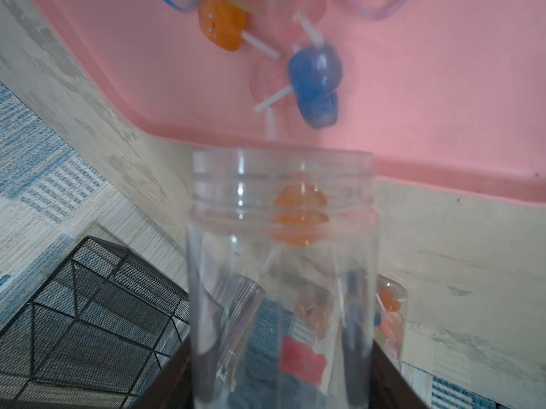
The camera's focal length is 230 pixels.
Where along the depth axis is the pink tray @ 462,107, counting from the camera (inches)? It's 3.5 inches away.
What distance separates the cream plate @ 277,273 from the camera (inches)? I don't see the cream plate anywhere in the frame.
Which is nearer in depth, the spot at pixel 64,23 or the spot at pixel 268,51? The spot at pixel 268,51, by the look of it.
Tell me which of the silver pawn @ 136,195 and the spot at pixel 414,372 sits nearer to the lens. There isn't a silver pawn in this view.
